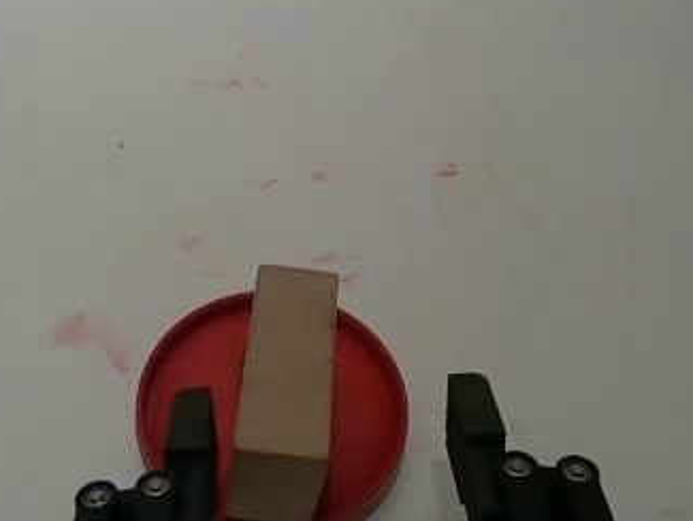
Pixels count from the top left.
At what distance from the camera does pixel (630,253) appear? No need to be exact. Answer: Looks like 284mm.
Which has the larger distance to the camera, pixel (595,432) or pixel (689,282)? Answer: My answer is pixel (689,282).
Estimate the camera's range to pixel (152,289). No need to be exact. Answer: Roughly 245mm.
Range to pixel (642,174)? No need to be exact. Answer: About 308mm from the camera.
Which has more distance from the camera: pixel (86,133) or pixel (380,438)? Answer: Pixel (86,133) lies farther out.
